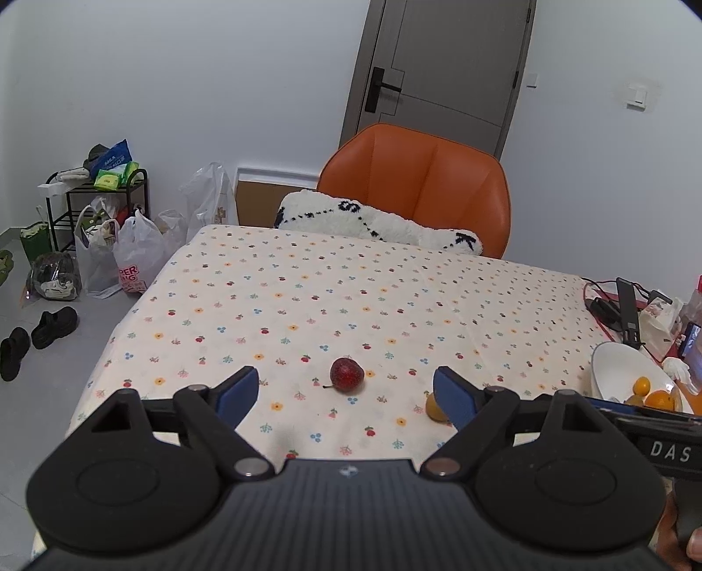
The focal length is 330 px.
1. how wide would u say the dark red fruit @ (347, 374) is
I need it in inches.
1.0 inches
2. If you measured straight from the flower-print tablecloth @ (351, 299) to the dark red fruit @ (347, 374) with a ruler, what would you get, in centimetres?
12.3 centimetres
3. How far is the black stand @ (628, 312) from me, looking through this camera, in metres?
0.381 metres
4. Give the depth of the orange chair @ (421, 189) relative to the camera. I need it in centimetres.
78.4 centimetres
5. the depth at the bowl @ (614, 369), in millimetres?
282 millimetres
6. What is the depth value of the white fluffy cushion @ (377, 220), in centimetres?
71.6 centimetres
